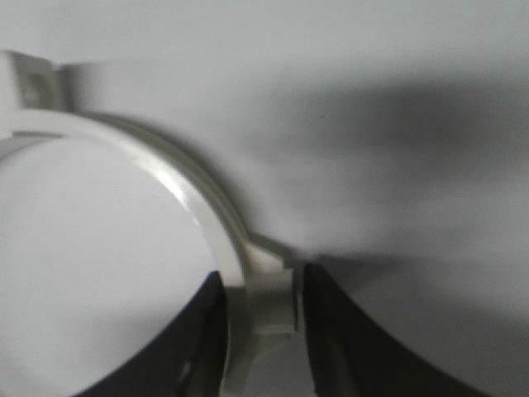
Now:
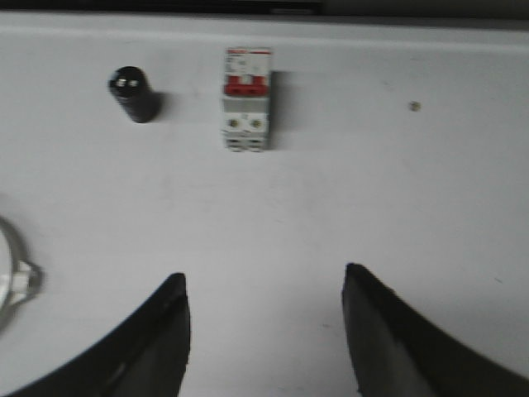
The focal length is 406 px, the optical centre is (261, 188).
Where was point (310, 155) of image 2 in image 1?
out of view
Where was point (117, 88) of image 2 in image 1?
out of view
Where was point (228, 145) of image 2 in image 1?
out of view
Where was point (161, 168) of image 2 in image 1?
out of view
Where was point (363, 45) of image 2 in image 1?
out of view
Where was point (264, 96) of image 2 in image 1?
out of view
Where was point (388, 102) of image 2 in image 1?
out of view
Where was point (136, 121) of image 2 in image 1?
out of view
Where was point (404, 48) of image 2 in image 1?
out of view
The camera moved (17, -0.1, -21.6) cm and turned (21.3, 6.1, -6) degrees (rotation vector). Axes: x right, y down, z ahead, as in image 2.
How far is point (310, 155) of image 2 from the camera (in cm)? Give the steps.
Match in image 1: out of view, so can't triangulate
Depth ≈ 35.7 cm
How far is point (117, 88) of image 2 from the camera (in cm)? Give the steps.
Match in image 1: out of view, so can't triangulate
Depth ≈ 32.1 cm
